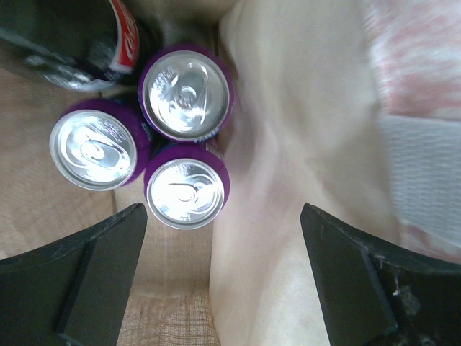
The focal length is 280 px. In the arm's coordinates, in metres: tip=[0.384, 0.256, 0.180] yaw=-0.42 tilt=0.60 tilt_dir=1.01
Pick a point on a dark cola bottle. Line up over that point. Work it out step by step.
Dark cola bottle: at (94, 35)
Where the gripper would land: (216, 181)
Error right in the picture ≈ -0.055 m
Error up in the picture ≈ 0.083 m
Picture right, in the arm's axes = (cos(yaw), sin(yaw)) = (cos(-0.42), sin(-0.42)) = (0.913, -0.408)
Picture up, in the arm's axes = (-sin(yaw), cos(yaw)) = (0.408, 0.913)
Move = error right · picture right + error up · picture up = -0.055 · (0.913, -0.408) + 0.083 · (0.408, 0.913) = (-0.016, 0.098) m
Goal = tip + move = (0.384, 0.256) + (-0.016, 0.098) = (0.368, 0.354) m
Length of the move = √((-0.016)² + 0.098²) = 0.099 m
Lined up before moving (within 0.02 m)? 0.099 ≥ 0.02, so no
